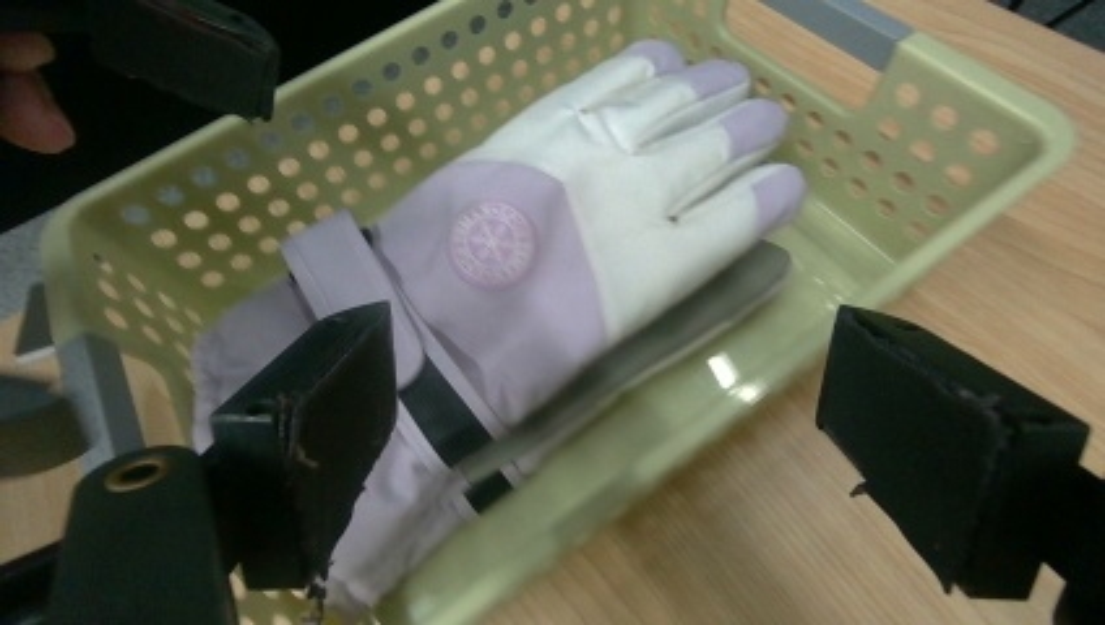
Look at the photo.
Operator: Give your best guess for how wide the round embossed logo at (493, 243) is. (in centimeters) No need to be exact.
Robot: 3 cm
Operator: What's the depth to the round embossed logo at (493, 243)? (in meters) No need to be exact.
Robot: 0.19 m
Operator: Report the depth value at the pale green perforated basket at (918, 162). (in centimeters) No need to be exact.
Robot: 21 cm
